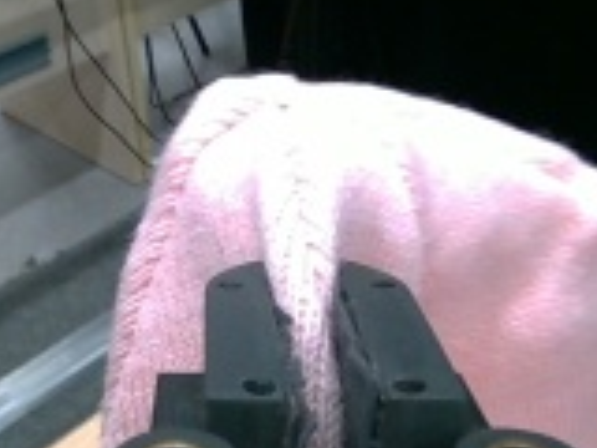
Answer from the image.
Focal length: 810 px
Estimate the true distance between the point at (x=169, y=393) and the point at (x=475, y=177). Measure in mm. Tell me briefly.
Straight line: 97 millimetres.

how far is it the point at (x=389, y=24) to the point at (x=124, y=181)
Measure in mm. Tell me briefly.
Best guess: 683 millimetres.

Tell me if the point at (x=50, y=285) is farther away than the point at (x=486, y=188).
yes

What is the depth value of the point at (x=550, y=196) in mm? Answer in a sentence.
It's roughly 175 millimetres from the lens.

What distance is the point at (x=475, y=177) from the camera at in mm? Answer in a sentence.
It's roughly 167 millimetres from the lens.

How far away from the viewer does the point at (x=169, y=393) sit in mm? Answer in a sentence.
The depth is 89 millimetres.

